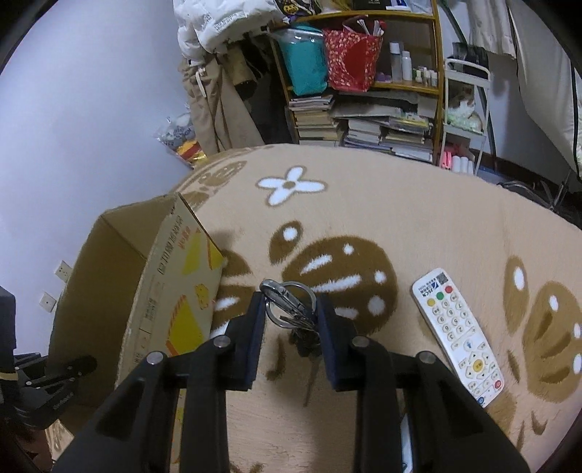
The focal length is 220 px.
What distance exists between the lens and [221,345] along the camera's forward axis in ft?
0.248

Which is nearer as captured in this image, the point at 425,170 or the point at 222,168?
the point at 425,170

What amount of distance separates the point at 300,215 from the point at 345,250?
79mm

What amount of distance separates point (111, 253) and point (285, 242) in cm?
22.6

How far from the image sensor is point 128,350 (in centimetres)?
10.2

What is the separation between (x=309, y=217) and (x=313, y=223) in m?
0.012

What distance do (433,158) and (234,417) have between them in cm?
108.4

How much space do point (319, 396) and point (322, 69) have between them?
96.4 cm

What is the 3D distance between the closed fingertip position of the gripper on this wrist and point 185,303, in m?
0.105

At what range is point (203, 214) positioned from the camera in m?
0.336

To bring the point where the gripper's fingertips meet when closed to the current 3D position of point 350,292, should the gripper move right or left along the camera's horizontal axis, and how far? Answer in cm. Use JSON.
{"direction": "right", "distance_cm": 5.7}

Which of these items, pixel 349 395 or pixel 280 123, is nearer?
pixel 349 395

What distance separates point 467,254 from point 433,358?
0.649ft

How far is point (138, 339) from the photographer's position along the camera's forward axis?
0.114 m

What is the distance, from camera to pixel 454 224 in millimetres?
222

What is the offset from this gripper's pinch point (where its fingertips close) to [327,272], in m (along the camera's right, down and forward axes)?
(0.037, -0.005, 0.096)

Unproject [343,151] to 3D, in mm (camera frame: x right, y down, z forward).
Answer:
(96, -160, 370)

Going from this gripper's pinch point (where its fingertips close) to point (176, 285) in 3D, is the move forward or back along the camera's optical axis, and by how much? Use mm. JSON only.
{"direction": "forward", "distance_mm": 38}

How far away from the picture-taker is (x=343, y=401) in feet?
0.486

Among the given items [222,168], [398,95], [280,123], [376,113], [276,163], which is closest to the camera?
[276,163]

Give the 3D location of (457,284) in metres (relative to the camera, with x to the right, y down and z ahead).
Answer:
(0.170, 0.043, 0.178)

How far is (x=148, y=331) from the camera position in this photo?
125mm

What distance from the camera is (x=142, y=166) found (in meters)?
0.929

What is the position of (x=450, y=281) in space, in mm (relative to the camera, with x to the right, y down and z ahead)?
(149, 37, 167)

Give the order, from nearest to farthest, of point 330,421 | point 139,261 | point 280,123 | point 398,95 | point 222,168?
point 330,421, point 139,261, point 222,168, point 398,95, point 280,123

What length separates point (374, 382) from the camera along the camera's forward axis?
55 mm
